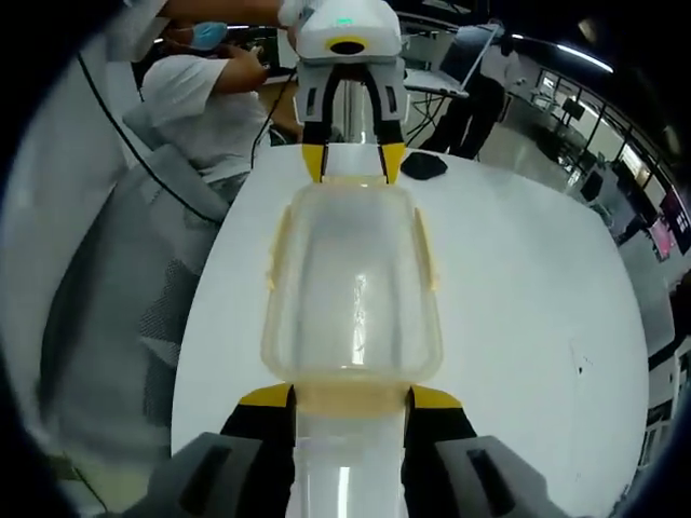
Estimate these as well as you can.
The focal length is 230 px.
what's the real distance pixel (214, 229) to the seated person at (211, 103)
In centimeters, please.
Estimated: 49.9 centimeters.
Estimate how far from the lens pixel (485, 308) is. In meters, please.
About 0.258 meters.
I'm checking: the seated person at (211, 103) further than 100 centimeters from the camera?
No
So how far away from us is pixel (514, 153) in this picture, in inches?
I'd say 80.6 inches.
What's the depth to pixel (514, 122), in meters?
I'd estimate 2.619 meters.
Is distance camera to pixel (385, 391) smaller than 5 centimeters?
No
